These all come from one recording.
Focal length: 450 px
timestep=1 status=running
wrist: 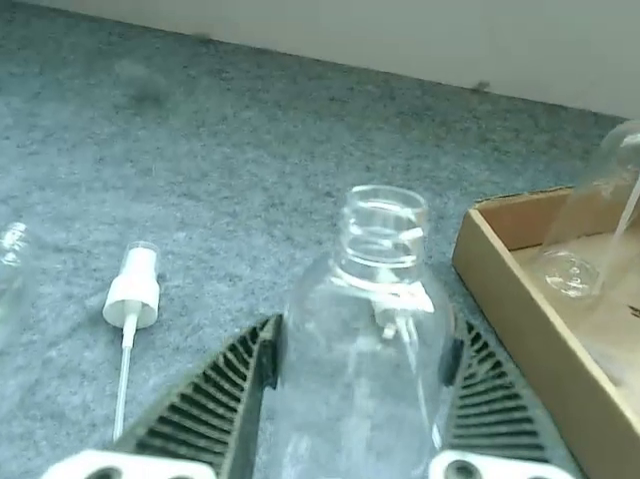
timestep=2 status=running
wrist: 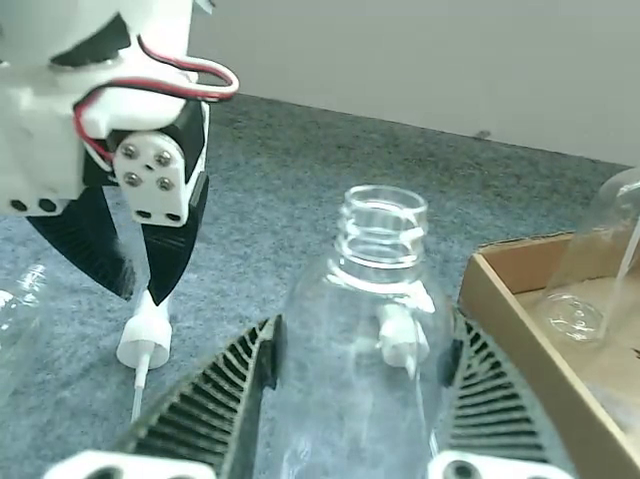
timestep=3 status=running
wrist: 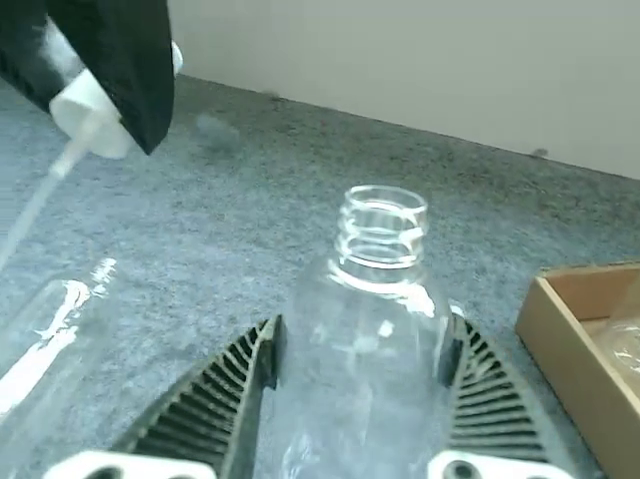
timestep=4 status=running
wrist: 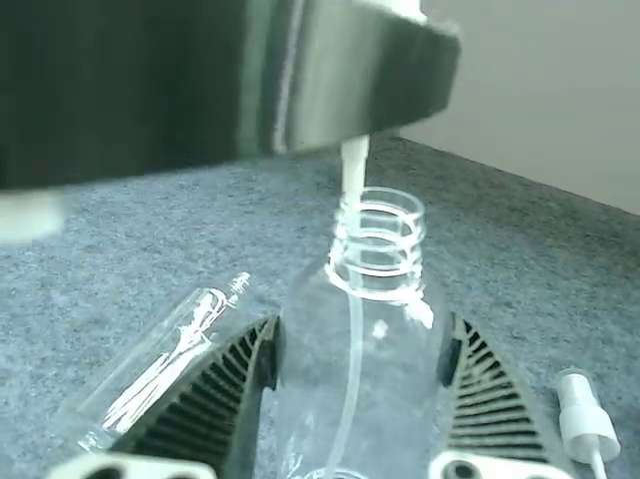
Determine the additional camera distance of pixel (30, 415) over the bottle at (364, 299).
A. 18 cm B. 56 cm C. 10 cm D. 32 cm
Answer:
C.
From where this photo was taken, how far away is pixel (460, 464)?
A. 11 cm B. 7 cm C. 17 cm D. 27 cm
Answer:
B.
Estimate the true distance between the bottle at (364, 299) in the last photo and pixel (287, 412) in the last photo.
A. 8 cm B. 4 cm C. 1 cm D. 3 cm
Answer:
B.
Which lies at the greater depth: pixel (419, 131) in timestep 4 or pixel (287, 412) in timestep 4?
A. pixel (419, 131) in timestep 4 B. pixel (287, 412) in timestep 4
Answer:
A.
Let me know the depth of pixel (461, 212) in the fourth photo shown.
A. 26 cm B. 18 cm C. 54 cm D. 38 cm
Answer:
D.
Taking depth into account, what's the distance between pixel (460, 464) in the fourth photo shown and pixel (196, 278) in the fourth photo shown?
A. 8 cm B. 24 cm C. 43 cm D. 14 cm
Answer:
B.
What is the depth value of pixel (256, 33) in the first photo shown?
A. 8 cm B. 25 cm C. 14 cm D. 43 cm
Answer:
D.
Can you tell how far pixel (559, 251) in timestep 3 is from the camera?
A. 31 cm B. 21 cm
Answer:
A.
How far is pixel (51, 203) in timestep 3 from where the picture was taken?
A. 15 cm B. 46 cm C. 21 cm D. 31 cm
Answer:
D.
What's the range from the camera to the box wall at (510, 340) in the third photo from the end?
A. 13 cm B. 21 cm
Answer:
B.
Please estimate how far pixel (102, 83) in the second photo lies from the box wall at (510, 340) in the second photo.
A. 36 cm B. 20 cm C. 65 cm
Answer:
B.
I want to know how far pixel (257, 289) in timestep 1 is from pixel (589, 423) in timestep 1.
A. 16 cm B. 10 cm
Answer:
A.
